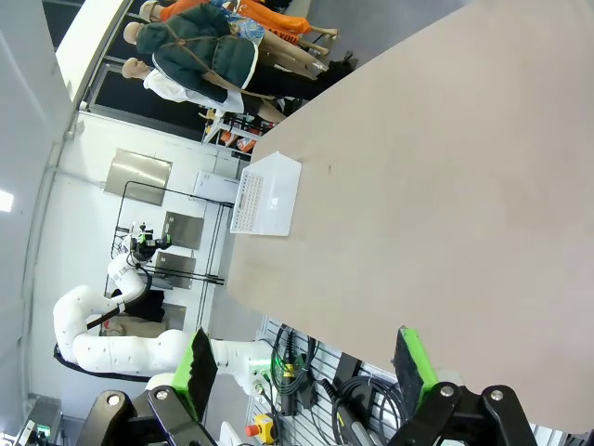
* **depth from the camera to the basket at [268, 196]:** 3 ft
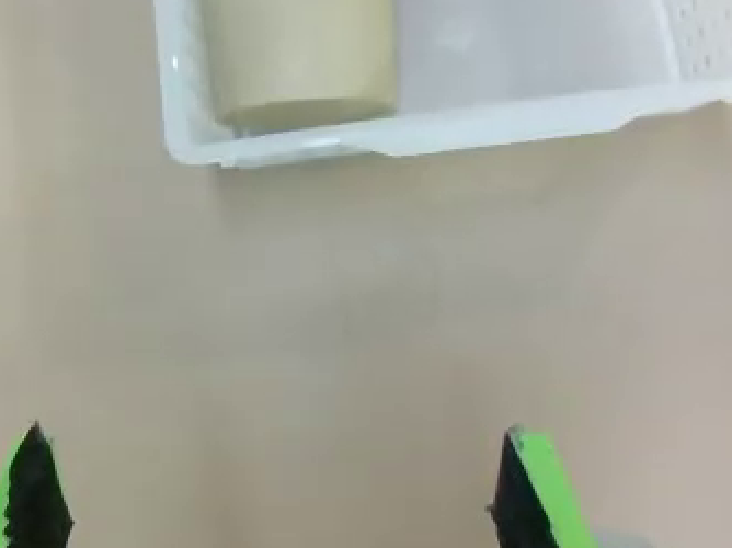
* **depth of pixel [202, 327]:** 1 ft
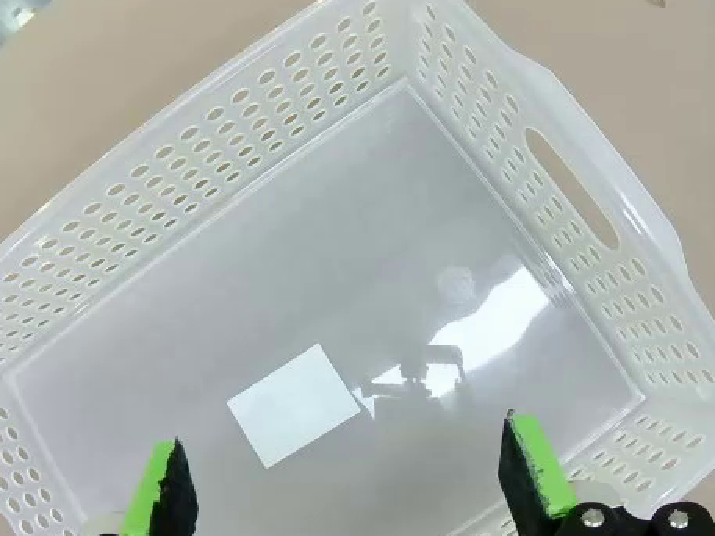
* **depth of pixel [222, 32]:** 1 ft
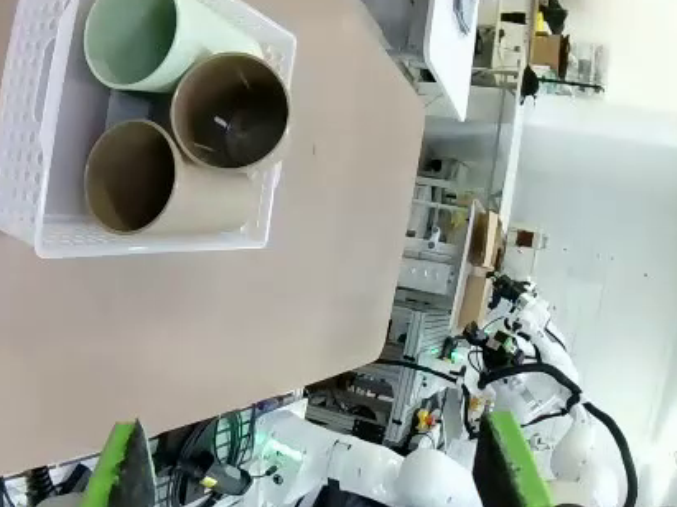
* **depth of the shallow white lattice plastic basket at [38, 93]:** 1 ft
